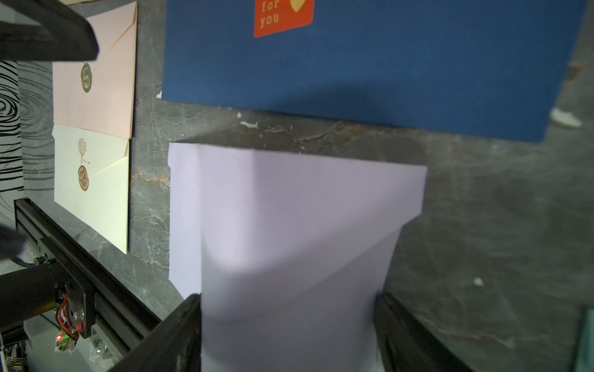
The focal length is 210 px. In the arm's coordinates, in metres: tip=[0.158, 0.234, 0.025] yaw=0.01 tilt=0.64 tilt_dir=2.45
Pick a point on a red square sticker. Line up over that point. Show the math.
Red square sticker: pixel (279, 14)
Going straight down, the gripper lands at: (312, 282)
Gap right in the image ≈ -0.020 m
Gap up in the image ≈ 0.134 m
Image right, in the arm's axes = (cos(yaw), sin(yaw)) = (cos(0.01), sin(0.01)) = (1.000, 0.010)
Image up, in the arm's axes = (-sin(yaw), cos(yaw)) = (-0.010, 1.000)
Move = gap right × image right + gap up × image up = -0.020 × (1.000, 0.010) + 0.134 × (-0.010, 1.000) = (-0.021, 0.134) m
New position = tip + move = (0.158, 0.234) + (-0.021, 0.134) = (0.137, 0.368) m
Distance to move = √((-0.021)² + 0.134²) = 0.136 m
Lined up already (within 0.02 m)? 0.136 ≥ 0.02, so no
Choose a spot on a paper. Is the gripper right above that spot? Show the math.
Paper: pixel (91, 166)
Going straight down, the gripper lands at: (312, 282)
Gap right in the image ≈ -0.282 m
Gap up in the image ≈ 0.061 m
Image right, in the arm's axes = (cos(yaw), sin(yaw)) = (cos(0.01), sin(0.01)) = (1.000, 0.010)
Image up, in the arm's axes = (-sin(yaw), cos(yaw)) = (-0.010, 1.000)
Move = gap right × image right + gap up × image up = -0.282 × (1.000, 0.010) + 0.061 × (-0.010, 1.000) = (-0.283, 0.058) m
New position = tip + move = (0.158, 0.234) + (-0.283, 0.058) = (-0.125, 0.292) m
Distance to move = √((-0.283)² + 0.058²) = 0.289 m
Lined up (within 0.02 m)? 0.289 ≥ 0.02, so no
